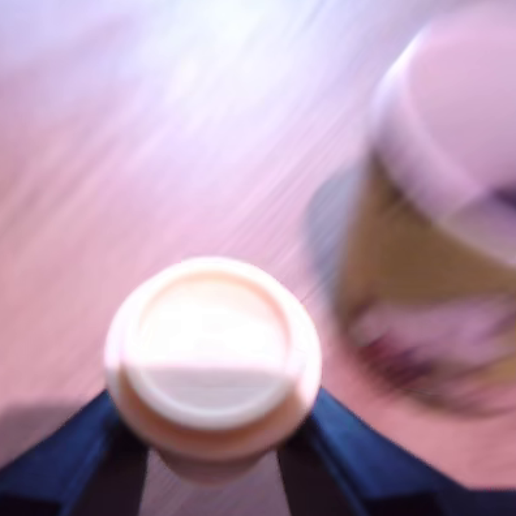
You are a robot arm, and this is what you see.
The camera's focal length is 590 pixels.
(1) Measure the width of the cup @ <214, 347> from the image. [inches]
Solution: 1.3
